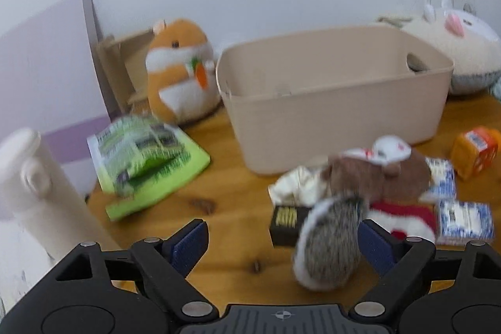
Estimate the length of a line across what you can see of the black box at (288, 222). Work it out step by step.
Physical size ≈ 4.0 cm
Edges: (283, 246), (293, 206)
Apparent size = √((293 − 283)² + (246 − 206)²) = 41 px
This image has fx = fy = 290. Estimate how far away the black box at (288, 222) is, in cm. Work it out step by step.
Distance = focal length × physical size ÷ apparent size = 290 × 4.0 ÷ 41 = 28.3 cm
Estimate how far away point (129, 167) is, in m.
0.353
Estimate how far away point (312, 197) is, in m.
0.274
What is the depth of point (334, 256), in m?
0.219
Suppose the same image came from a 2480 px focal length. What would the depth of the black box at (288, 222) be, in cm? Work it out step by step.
Distance = focal length × physical size ÷ apparent size = 2480 × 4.0 ÷ 41 = 242.0 cm
